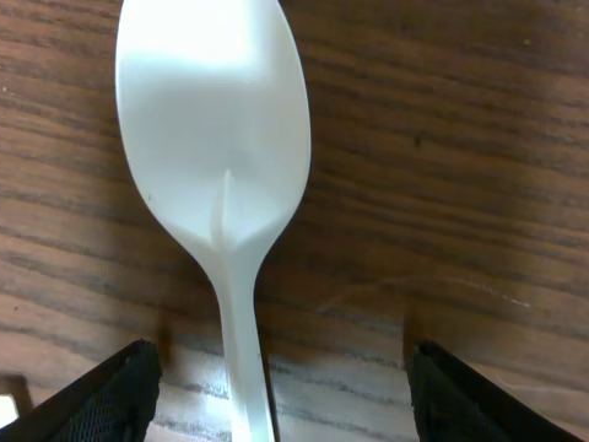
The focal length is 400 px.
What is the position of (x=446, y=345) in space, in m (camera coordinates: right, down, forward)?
(0.037, 0.031, 0.099)

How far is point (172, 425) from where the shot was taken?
0.104 meters

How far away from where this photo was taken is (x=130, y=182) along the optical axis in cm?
9.2

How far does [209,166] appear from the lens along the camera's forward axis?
7.4 centimetres

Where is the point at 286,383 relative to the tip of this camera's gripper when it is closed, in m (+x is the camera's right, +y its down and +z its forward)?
(0.003, 0.008, 0.006)

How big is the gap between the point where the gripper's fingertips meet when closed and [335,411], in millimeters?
23

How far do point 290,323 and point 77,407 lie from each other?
0.162ft

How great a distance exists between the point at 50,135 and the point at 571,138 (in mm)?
118

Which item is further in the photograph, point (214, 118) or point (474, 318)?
point (474, 318)

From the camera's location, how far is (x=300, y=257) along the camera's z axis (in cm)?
9.5

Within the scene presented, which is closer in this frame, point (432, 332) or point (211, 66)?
point (211, 66)

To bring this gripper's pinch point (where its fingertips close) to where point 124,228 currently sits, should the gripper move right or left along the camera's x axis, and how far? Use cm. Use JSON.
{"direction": "left", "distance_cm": 3.6}

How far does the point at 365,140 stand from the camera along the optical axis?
90 mm

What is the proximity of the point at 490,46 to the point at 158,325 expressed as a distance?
0.100m

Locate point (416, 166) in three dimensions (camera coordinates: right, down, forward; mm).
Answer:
(27, -12, 91)

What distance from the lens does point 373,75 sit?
8.8cm

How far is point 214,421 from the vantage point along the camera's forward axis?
0.339ft

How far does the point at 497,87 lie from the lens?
0.289 ft

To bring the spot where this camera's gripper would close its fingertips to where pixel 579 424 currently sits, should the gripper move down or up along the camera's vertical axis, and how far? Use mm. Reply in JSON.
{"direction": "down", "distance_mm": 18}

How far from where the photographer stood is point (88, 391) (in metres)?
0.067

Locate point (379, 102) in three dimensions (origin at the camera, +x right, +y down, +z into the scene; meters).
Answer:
(0.019, -0.026, 0.089)

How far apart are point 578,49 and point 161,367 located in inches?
4.77

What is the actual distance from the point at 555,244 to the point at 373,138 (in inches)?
1.95

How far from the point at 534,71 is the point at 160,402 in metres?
0.119
